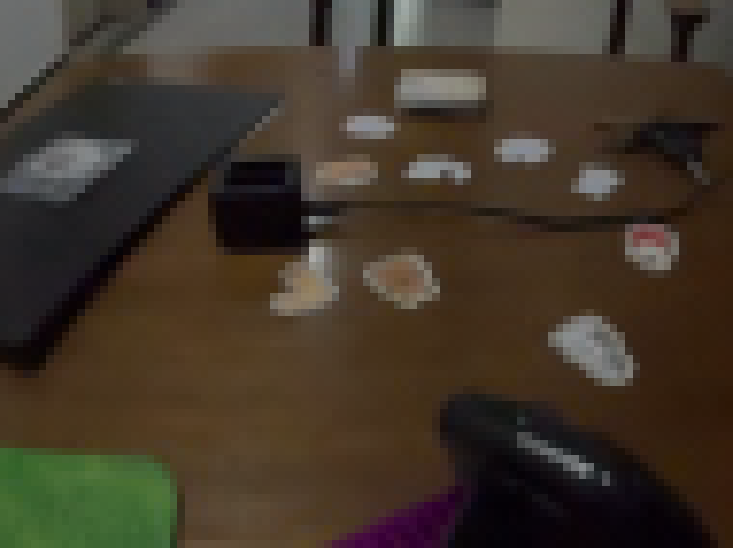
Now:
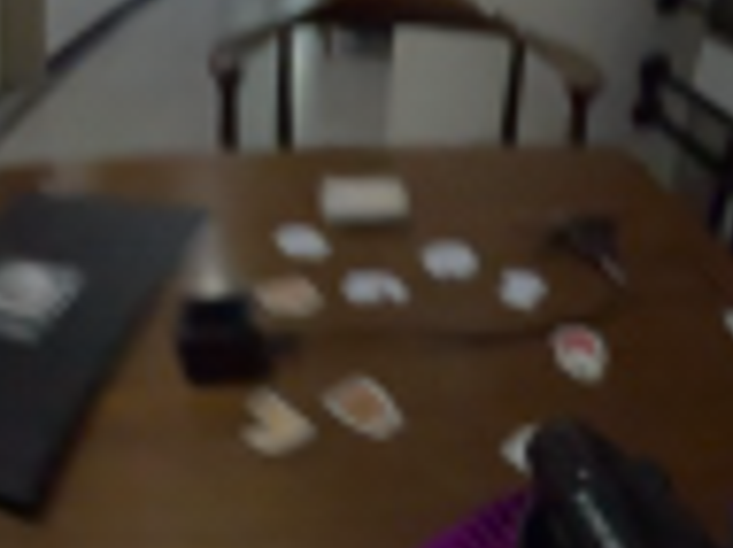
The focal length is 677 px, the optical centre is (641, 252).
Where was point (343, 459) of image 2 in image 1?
[369, 328]
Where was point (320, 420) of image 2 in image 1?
[352, 289]
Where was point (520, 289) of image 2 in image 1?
[594, 181]
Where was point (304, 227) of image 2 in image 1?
[376, 116]
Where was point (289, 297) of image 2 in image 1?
[344, 170]
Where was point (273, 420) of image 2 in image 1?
[303, 287]
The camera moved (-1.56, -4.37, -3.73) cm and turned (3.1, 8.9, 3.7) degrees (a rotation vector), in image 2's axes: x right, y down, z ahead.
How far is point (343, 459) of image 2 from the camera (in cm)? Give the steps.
Match in image 1: (369, 328)
Lens distortion: too large to triangulate
Estimated depth ≈ 29.8 cm
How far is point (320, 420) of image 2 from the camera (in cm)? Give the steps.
Match in image 1: (352, 289)
Lens distortion: too large to triangulate
Estimated depth ≈ 31.5 cm
